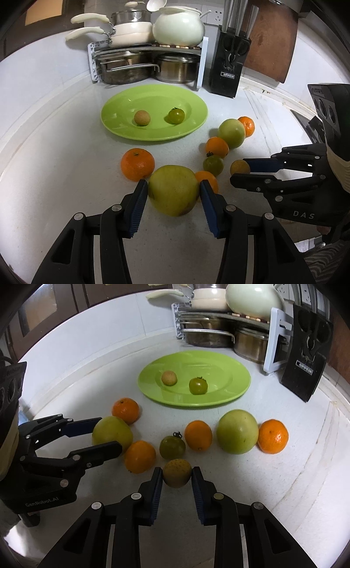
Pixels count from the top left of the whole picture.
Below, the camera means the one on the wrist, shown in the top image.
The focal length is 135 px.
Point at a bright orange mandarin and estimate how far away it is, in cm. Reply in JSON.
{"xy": [137, 164], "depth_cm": 14.6}
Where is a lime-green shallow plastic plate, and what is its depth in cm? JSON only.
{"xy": [194, 124], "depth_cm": 22.7}
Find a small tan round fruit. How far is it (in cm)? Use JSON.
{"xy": [142, 118], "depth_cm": 22.1}
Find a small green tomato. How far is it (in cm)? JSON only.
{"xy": [176, 116], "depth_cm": 23.1}
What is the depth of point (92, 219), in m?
0.07
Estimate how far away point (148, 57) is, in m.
0.38
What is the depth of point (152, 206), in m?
0.14
